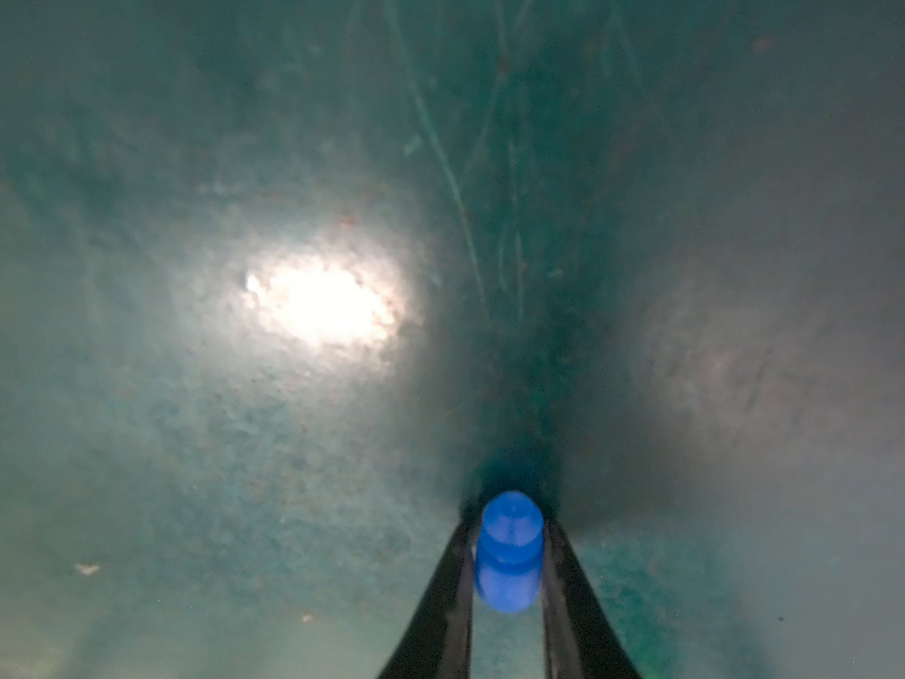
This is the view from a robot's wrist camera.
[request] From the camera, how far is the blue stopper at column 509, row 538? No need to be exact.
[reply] 3 in
